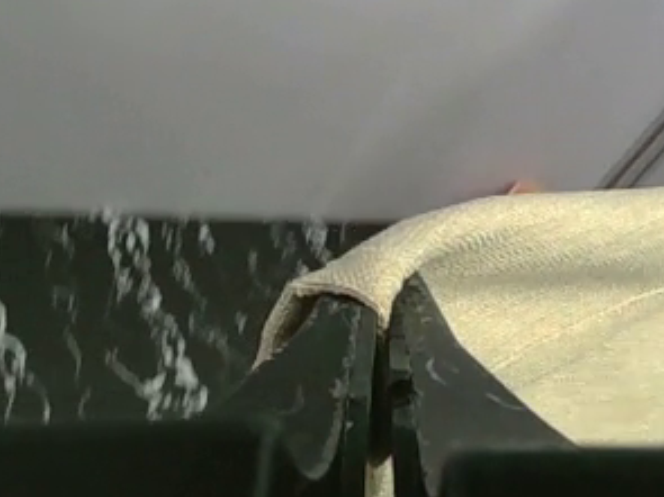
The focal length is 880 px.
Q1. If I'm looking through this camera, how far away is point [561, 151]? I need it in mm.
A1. roughly 1056 millimetres

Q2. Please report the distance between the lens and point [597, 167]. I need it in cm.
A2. roughly 111.9 centimetres

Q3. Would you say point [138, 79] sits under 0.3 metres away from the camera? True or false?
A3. false

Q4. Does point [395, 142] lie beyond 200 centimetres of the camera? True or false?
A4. false

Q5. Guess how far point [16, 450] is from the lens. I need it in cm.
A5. roughly 3.5 centimetres

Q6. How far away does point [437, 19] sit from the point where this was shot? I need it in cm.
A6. roughly 79.4 centimetres

